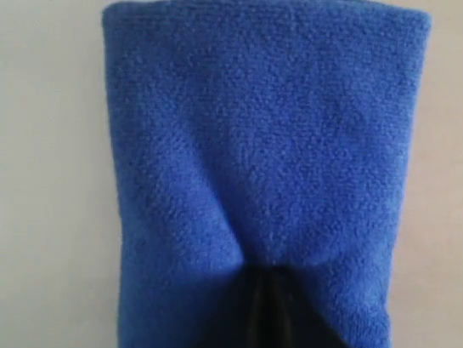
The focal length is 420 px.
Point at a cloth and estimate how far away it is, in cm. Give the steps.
Location: (261, 115)
Edges: (119, 201), (403, 191)
Size in the image = sqrt((403 - 119)**2 + (201 - 191)**2) = 284 px
Real size ~ 7.2 cm
Distance from the camera = focal length * real size / size in the image = 420 * 7.2 / 284 = 10.6 cm
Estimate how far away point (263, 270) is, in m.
0.11
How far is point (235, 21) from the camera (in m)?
0.10
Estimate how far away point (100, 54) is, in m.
0.13
